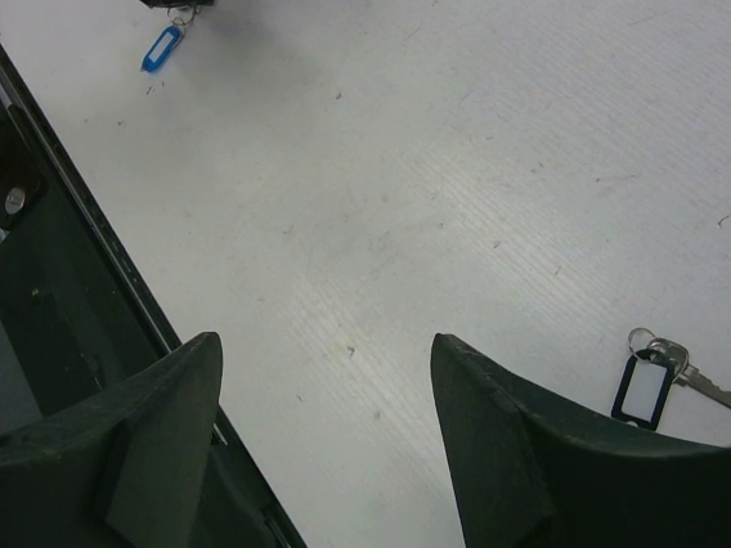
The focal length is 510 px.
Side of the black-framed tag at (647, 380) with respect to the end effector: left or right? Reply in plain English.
For alignment with the black-framed tag at (647, 380), the direction of travel is right.
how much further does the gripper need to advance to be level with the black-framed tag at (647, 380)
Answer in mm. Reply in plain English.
For the fingertips to be even with the black-framed tag at (647, 380), the arm must advance 51 millimetres.
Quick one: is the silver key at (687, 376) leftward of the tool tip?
No
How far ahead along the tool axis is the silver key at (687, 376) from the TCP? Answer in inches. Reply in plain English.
Depth-wise, along the approach, the silver key at (687, 376) lies in front of the fingers by 1.9 inches.
